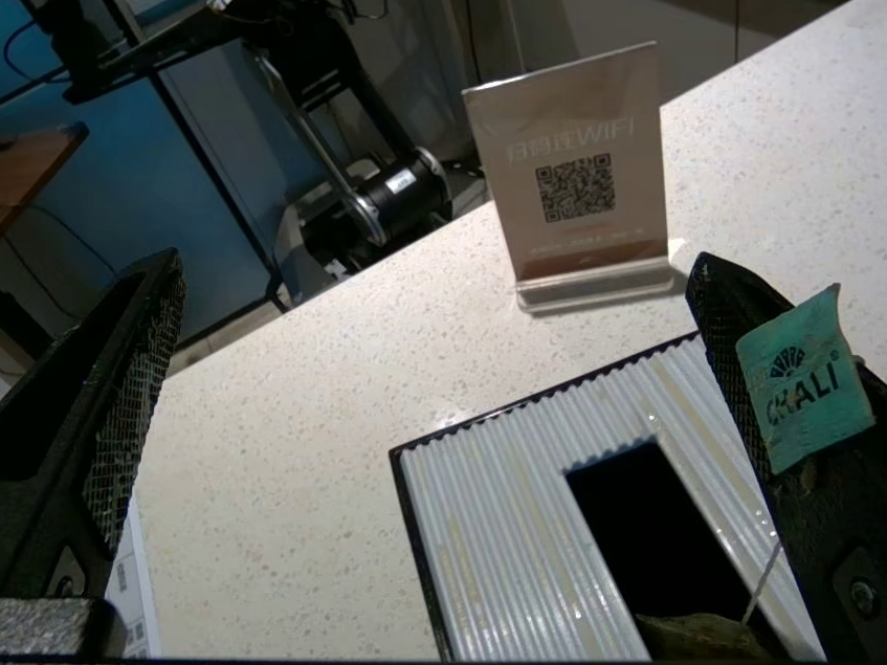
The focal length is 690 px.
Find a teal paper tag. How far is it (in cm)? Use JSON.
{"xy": [803, 382], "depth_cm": 9.1}
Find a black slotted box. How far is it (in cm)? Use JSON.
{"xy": [507, 528], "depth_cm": 20.3}
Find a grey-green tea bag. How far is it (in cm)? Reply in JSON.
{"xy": [695, 636], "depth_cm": 17.0}
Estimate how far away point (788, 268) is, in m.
0.415
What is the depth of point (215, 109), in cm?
168.7
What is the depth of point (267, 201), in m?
1.859
